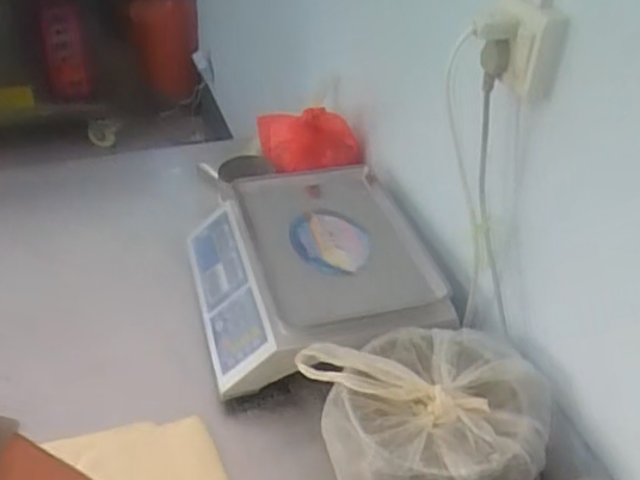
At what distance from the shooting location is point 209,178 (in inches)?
51.00

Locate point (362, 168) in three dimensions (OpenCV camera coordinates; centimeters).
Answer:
(6.8, -11.5, 109.3)

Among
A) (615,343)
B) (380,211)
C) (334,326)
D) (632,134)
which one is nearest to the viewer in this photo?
(632,134)

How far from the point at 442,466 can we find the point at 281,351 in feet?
0.837

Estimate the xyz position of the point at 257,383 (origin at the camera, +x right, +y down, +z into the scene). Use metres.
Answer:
(-0.081, 0.186, 0.876)

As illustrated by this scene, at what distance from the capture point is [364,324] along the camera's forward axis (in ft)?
2.858

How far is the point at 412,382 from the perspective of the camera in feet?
2.454

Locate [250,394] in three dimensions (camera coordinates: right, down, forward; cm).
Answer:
(-9.1, 20.1, 87.8)

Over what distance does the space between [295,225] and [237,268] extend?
4.34 inches

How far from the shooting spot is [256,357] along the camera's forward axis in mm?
864

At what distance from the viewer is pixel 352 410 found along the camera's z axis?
2.414 ft

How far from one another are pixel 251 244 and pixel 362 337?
0.250 m

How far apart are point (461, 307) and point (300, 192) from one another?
0.348 meters

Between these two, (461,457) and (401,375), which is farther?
(401,375)

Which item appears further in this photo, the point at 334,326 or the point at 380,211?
the point at 380,211

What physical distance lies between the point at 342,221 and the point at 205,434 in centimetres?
36.0

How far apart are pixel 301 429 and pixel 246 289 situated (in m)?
0.208

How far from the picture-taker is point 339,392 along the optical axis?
760mm

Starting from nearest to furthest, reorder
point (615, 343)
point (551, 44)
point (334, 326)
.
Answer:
point (551, 44)
point (615, 343)
point (334, 326)

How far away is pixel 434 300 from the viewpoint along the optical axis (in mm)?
884

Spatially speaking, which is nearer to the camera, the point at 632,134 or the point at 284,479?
the point at 632,134

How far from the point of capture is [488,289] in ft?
2.865

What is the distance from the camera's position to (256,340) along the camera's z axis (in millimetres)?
876
